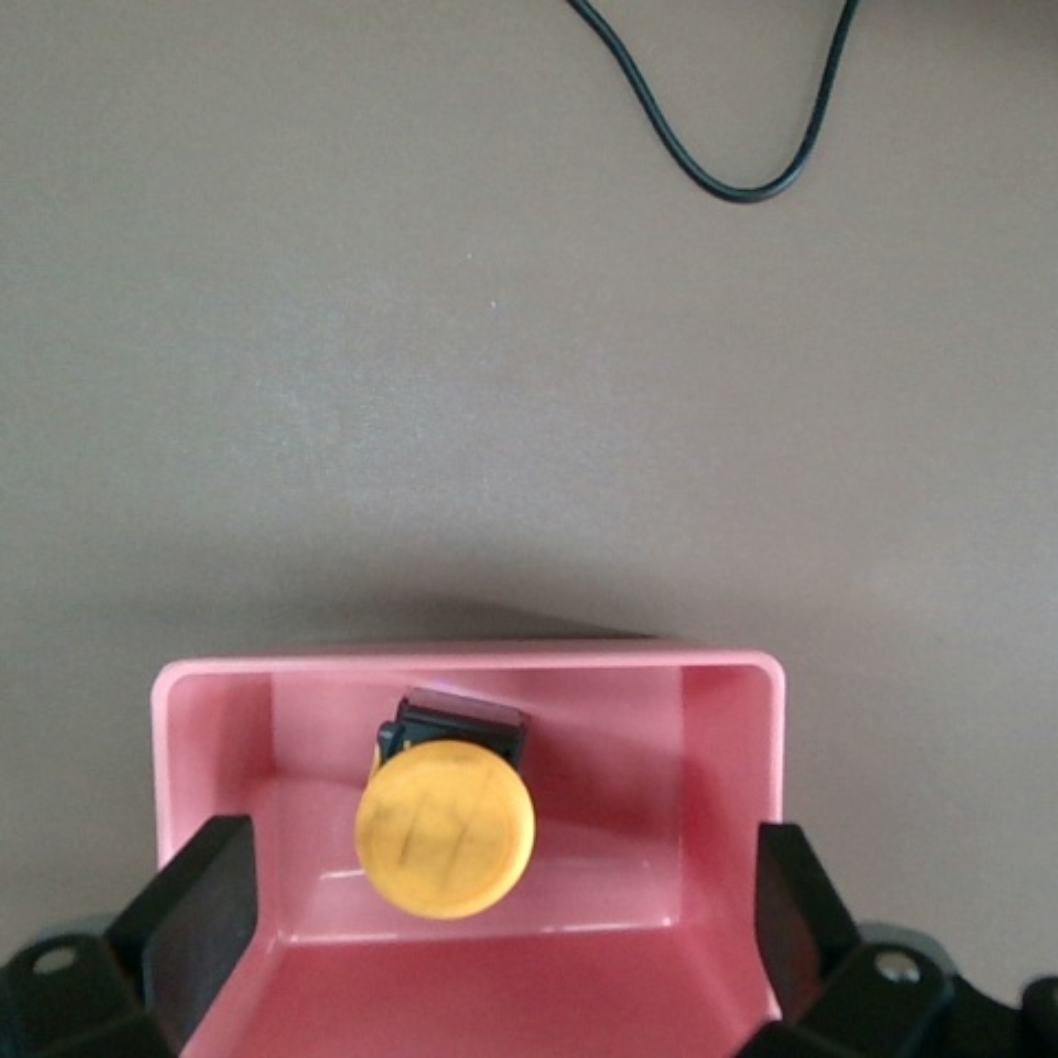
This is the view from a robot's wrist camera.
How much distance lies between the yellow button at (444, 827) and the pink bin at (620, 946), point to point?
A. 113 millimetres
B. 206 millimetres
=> A.
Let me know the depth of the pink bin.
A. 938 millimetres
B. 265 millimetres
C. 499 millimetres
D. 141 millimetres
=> B.
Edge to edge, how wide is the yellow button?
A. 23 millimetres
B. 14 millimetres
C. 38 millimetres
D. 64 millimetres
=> C.
